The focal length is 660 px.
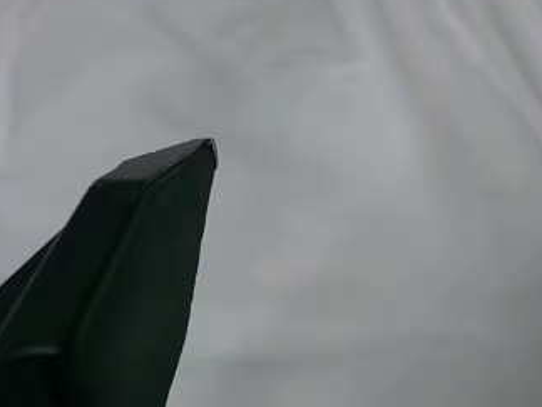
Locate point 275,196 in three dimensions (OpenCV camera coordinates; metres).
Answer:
(0.002, -0.002, 0.209)

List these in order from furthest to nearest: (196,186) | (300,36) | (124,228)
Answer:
(300,36) → (196,186) → (124,228)

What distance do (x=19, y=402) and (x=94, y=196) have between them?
0.081 feet

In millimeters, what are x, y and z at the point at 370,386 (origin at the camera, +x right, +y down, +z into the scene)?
(26, 47, 174)

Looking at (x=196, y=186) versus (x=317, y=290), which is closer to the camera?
(x=196, y=186)

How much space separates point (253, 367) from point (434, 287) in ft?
0.175

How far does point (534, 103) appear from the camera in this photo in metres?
0.203

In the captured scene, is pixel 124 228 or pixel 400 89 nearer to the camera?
pixel 124 228

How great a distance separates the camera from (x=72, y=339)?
6.6cm

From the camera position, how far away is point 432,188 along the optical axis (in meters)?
0.197

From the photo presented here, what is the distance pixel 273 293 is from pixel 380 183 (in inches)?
1.83

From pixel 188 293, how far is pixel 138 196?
0.021m

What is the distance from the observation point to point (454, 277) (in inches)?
7.17

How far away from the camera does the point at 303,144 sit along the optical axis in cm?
21.7

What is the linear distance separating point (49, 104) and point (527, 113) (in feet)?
0.546

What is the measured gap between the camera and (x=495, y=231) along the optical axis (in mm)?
185

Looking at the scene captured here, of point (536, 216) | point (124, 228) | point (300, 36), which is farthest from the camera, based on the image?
point (300, 36)

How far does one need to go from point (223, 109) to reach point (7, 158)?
0.075m

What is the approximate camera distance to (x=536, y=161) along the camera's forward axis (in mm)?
192

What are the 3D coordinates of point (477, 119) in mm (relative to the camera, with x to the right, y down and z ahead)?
(67, -27, 205)

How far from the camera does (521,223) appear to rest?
0.603 ft

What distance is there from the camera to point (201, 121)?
8.99 inches
